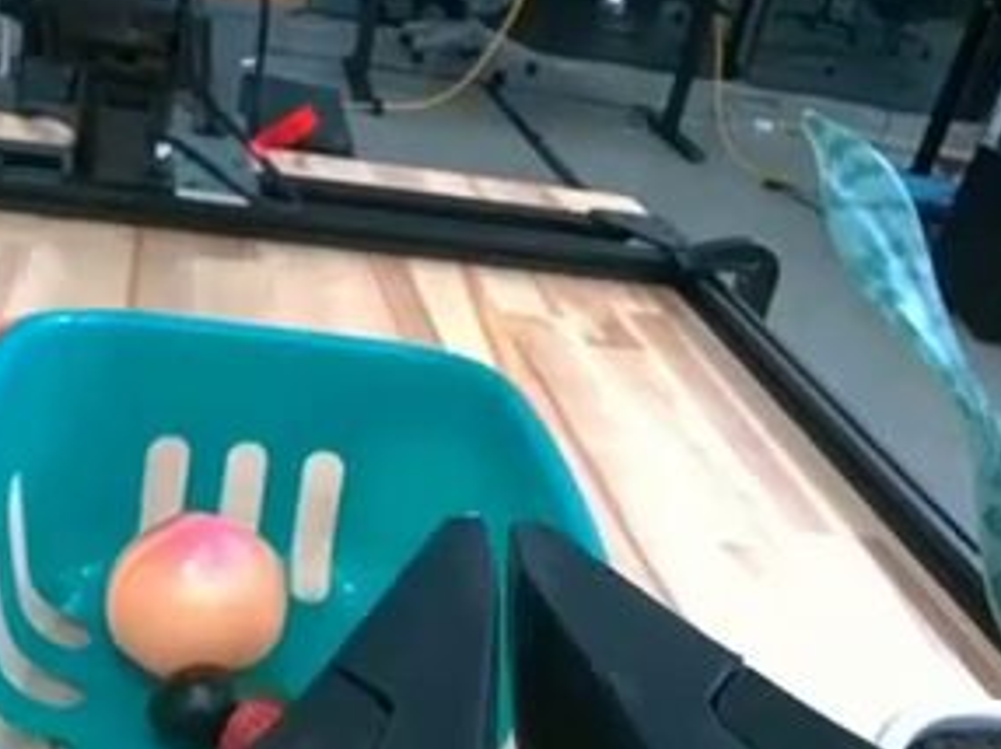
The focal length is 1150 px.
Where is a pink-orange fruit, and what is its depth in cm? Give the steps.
Pixel: (194, 593)
Opposite edges: (106, 602), (283, 586)
Size in pixels = √((283 − 106)² + (602 − 586)²) = 178 px
Physical size ≈ 6.1 cm
Distance = focal length × physical size ÷ size in pixels = 1150 × 6.1 ÷ 178 = 39.4 cm
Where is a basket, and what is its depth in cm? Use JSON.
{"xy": [131, 418], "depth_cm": 45.1}
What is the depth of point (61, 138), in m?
0.867
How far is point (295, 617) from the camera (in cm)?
44.5
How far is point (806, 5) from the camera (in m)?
4.561
